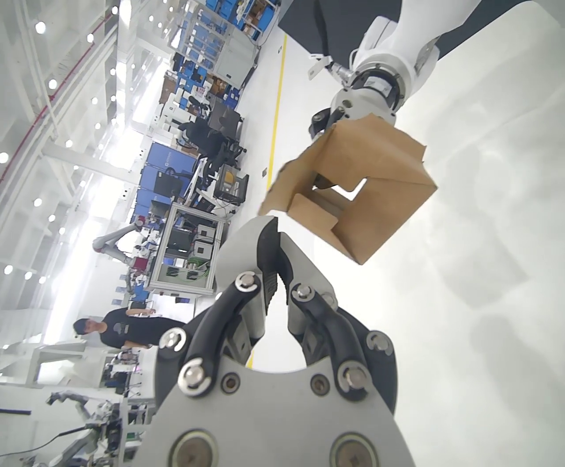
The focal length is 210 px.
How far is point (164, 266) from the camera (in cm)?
283.4
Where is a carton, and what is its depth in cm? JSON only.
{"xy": [374, 195], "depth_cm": 16.0}
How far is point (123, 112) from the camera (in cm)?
647.7
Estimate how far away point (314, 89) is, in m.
2.26
